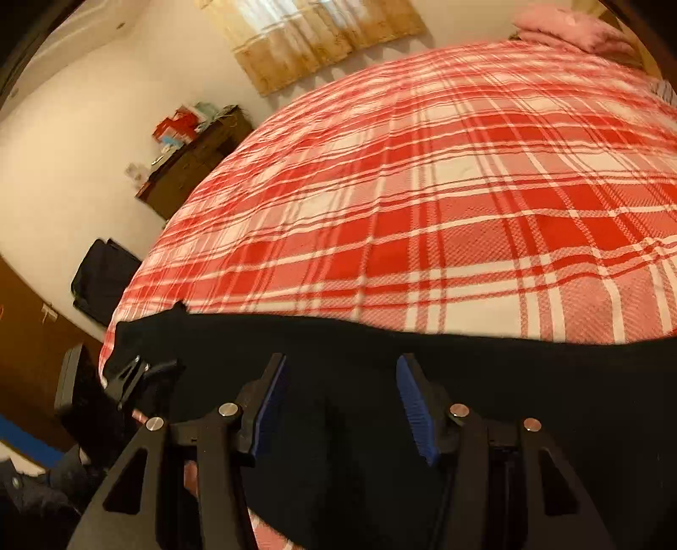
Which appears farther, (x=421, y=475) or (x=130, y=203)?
(x=130, y=203)

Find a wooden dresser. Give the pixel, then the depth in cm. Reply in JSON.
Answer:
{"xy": [195, 161], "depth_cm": 158.3}

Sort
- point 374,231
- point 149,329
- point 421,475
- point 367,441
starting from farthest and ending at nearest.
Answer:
point 149,329 > point 374,231 > point 367,441 > point 421,475

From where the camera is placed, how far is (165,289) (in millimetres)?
388

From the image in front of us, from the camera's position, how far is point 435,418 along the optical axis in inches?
2.80

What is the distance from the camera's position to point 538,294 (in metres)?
0.111

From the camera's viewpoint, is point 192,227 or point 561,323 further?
point 192,227

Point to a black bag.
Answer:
(102, 281)

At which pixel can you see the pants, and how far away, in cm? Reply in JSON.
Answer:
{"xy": [487, 381], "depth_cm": 10.4}

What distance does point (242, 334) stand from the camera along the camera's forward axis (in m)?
0.207

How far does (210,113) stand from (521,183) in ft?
9.229

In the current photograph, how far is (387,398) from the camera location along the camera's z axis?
4.91 inches

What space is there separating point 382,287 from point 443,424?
0.112 m

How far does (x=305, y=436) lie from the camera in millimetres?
131

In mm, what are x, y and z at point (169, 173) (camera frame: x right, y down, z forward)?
(-1220, -841, 1422)

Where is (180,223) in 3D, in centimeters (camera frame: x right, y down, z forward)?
(-40.7, -17.4, 55.6)

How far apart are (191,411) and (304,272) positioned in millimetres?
167

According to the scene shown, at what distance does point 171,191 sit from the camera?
154.4cm

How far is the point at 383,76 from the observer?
0.622m

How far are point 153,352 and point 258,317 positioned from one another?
198mm
